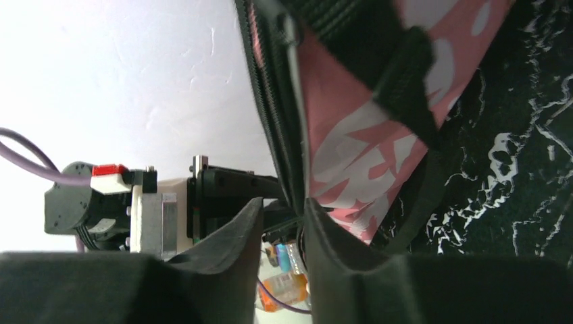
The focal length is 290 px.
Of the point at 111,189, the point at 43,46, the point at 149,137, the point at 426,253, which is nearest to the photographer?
the point at 111,189

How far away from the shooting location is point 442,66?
15.9 centimetres

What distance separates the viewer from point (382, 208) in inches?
13.16

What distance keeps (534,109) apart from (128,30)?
2.232 feet

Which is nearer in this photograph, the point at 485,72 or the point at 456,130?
the point at 485,72

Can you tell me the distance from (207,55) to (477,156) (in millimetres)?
596

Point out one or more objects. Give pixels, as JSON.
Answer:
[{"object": "pink bag", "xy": [352, 149]}]

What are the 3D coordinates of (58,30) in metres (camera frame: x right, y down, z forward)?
(-0.439, -0.260, 0.555)

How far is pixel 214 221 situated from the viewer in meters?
0.232

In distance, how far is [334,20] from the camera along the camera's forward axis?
0.220 feet

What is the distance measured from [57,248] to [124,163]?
30.6 cm

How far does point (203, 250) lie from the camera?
0.080 m

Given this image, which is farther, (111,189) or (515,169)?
(515,169)

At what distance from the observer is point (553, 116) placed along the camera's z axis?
0.202 metres

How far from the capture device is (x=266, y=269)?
0.972 m

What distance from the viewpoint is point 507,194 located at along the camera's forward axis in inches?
9.66

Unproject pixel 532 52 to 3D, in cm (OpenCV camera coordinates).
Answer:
(17.4, -8.0, 20.5)

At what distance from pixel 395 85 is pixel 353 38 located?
0.023m
